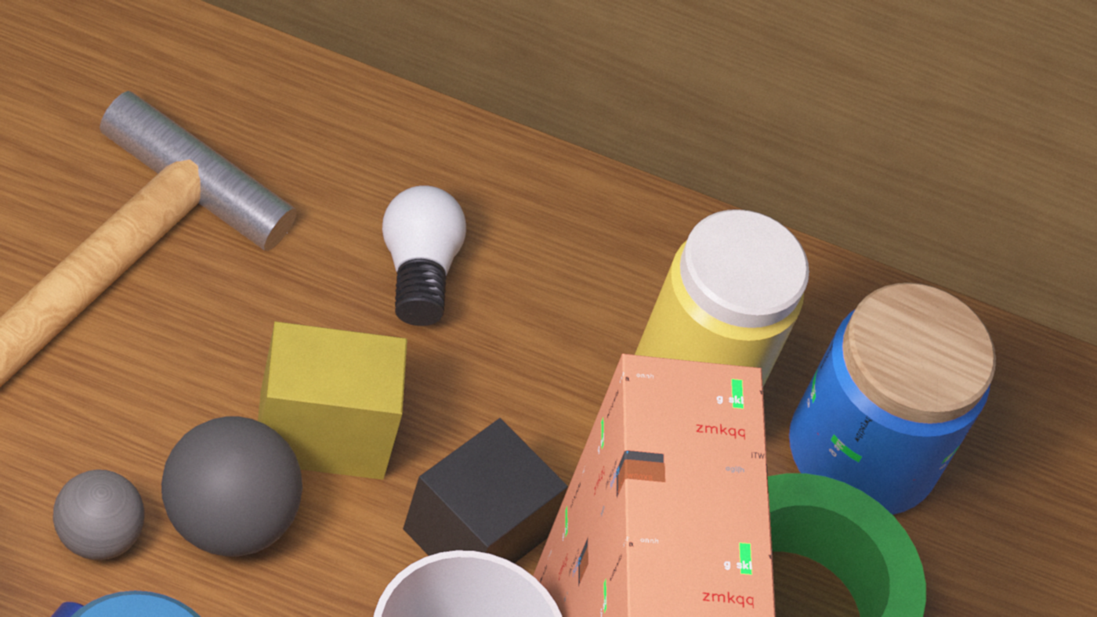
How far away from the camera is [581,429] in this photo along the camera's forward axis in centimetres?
138.5

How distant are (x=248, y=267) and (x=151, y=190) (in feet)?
0.209

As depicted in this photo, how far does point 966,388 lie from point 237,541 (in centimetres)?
35.8

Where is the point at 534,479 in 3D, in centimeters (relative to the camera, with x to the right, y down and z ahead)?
(-0.7, 8.2, 130.1)

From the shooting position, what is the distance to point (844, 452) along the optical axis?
134.9 cm

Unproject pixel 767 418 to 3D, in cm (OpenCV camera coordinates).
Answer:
(11.4, 5.7, 141.1)

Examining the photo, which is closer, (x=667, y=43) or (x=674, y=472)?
(x=674, y=472)

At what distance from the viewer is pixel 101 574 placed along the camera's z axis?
1.288m

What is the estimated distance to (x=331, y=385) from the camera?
4.244 ft

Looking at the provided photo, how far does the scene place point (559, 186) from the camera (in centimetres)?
146.8

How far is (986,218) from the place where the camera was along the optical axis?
2.480 meters

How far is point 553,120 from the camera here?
244.5 cm

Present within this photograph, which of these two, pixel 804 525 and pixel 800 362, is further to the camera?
pixel 800 362

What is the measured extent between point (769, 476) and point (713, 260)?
0.126m

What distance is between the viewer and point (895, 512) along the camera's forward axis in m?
1.384

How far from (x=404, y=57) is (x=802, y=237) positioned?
102.5cm

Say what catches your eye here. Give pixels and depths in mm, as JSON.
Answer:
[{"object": "ball", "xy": [231, 486], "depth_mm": 1256}, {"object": "block", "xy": [486, 498], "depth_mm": 1290}]
